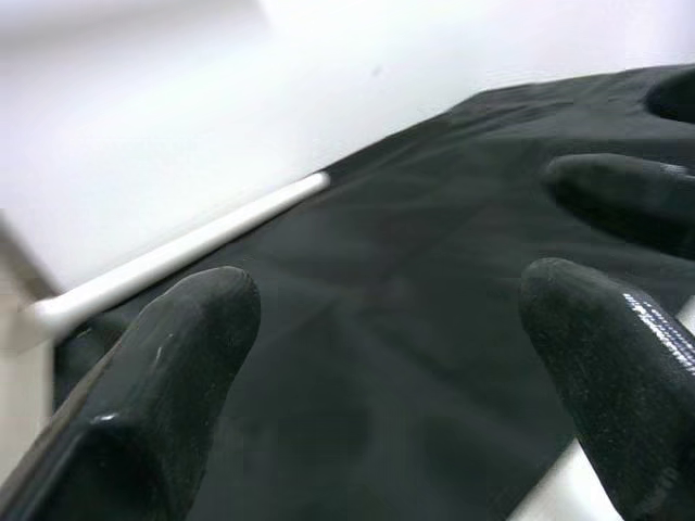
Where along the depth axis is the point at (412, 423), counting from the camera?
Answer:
Depth: 22.1cm.
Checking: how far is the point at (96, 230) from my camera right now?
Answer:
Depth: 53.2cm.
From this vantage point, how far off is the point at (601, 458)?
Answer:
Its depth is about 7.3cm.
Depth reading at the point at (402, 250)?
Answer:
Somewhere near 39.0cm.
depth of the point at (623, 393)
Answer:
Approximately 6.6cm.
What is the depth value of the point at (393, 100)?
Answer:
72.3cm.
